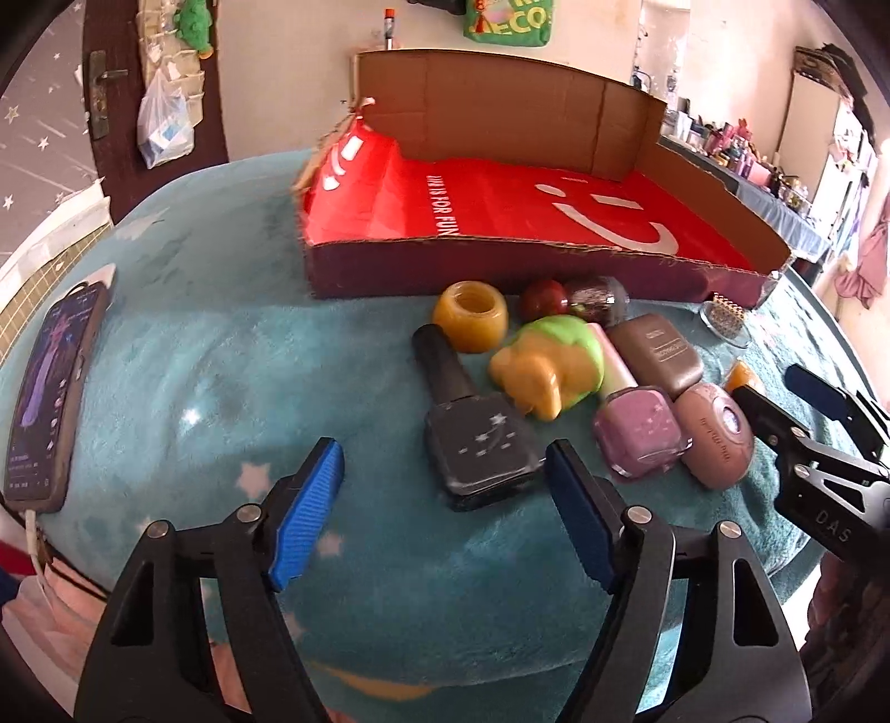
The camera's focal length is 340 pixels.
(1) how wide would u say the black polish bottle is
(A) 6 cm
(B) 3 cm
Solution: B
(2) So how far away from us is the black polish bottle in this picture?
(A) 11 cm
(B) 3 cm
(C) 2 cm
(D) 6 cm
Solution: A
(3) In three-dimensional space, how far apart are the cardboard tray near (501, 267) and the black polish bottle near (473, 423)?
(A) 5 cm
(B) 8 cm
Solution: B
(4) How far off is the cardboard tray from whoever took this picture?
(A) 6 cm
(B) 10 cm
(C) 16 cm
(D) 28 cm
Solution: C
